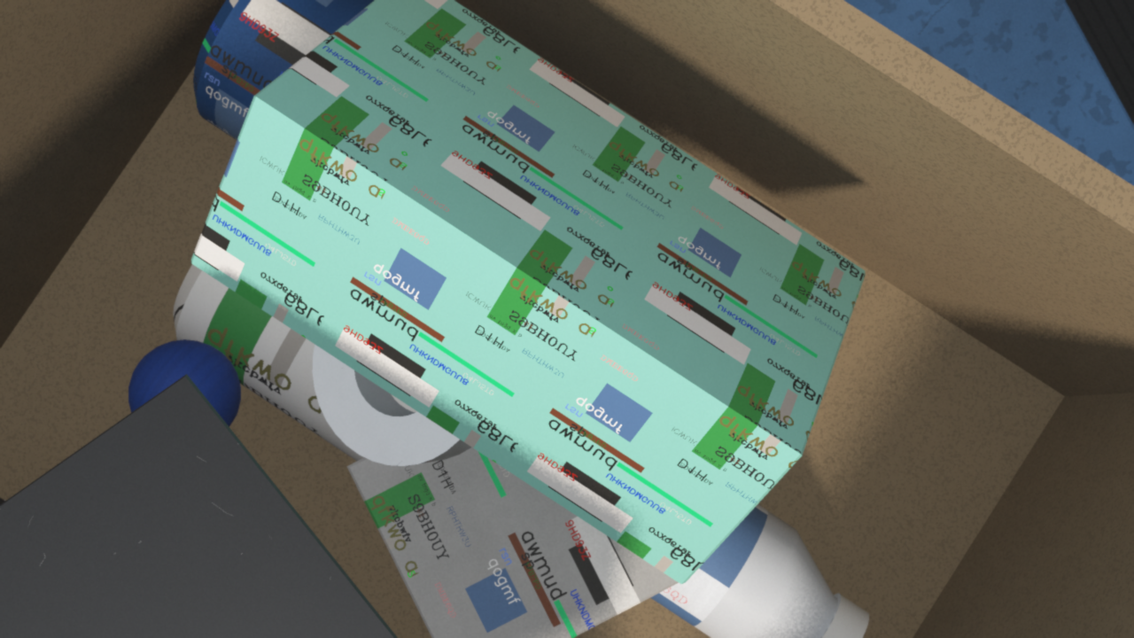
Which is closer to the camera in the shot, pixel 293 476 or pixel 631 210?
pixel 631 210

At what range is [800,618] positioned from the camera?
20.80 inches

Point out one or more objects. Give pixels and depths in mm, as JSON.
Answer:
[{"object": "box", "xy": [533, 274], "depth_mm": 364}]

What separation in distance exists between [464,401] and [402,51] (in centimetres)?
10.3

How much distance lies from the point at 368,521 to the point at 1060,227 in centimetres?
30.5

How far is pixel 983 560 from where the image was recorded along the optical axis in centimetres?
54.9

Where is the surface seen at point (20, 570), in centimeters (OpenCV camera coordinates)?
(-13.4, 6.2, 34.4)

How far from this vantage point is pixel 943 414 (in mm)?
579

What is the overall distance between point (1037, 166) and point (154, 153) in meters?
0.369

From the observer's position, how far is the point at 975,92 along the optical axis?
1.209 feet

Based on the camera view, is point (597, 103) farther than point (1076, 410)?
No

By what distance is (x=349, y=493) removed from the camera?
0.576 m

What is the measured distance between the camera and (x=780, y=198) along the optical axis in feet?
1.843

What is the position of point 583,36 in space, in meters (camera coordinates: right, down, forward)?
(0.006, -0.104, 0.518)

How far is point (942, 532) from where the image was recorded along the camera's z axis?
1.888 ft

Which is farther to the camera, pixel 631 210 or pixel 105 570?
pixel 631 210

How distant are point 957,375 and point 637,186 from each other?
22.8 centimetres

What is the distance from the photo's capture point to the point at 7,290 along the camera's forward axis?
1.808 ft
